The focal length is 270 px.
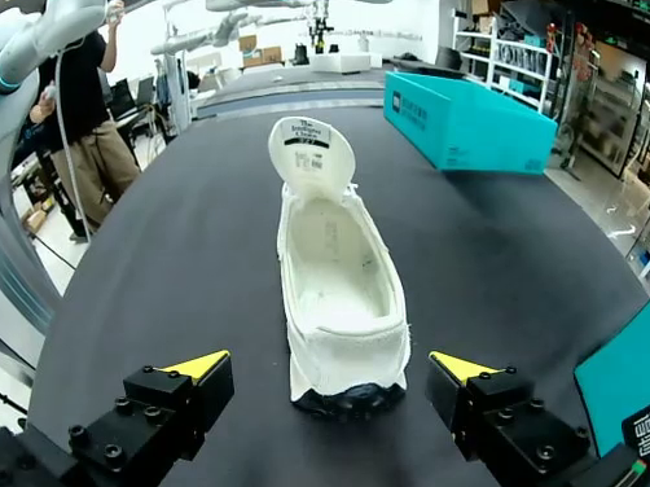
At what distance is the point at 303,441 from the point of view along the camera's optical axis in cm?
16.7

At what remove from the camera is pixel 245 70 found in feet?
11.667

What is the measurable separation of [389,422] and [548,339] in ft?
0.637

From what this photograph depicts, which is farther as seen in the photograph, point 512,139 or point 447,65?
point 447,65

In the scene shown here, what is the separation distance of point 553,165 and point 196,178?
3606 millimetres

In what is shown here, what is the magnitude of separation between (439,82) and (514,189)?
444mm

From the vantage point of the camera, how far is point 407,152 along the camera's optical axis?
52.1cm

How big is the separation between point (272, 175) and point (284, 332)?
1.004ft

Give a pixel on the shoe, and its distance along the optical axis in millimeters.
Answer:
(337, 276), 234 millimeters

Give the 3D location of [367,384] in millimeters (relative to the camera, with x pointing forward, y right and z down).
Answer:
(137, 23, 78)

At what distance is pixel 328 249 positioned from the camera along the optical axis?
235mm

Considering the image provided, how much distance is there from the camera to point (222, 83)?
348.6 centimetres

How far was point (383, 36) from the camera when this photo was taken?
3.250 meters

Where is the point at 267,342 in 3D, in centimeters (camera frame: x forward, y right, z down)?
(23.3, -5.3, 9.0)

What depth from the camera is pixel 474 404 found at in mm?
63

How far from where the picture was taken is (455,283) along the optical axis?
27.1 centimetres

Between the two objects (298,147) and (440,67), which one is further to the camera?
(440,67)

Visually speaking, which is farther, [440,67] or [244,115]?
[440,67]
